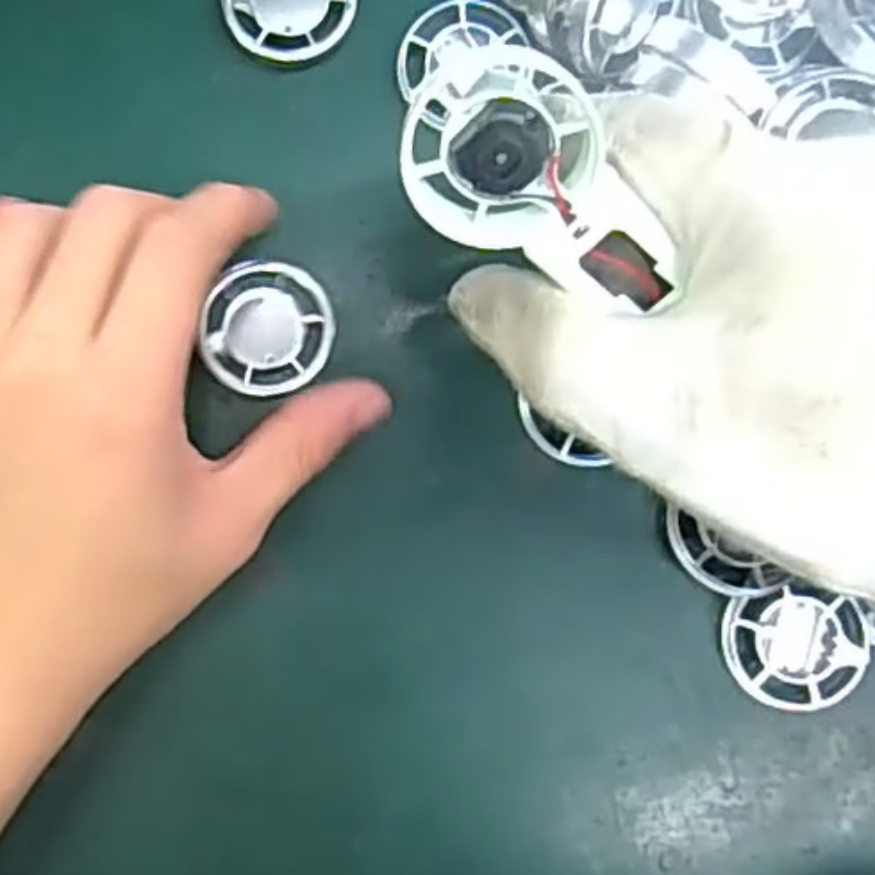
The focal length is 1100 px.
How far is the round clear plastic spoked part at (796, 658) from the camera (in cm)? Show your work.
Edges: (719, 649), (873, 649)
Physical span ~ 4.4 cm
Span in pixels = 873 - 719 = 154 px
Distance from the camera = focal length * physical span / span in pixels = 1100 * 4.4 / 154 = 31.4 cm
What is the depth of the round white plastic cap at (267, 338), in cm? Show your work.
Edges: (266, 261), (266, 400)
Physical span ~ 4.0 cm
Span in pixels = 400 - 261 = 139 px
Distance from the camera = focal length * physical span / span in pixels = 1100 * 4.0 / 139 = 31.7 cm
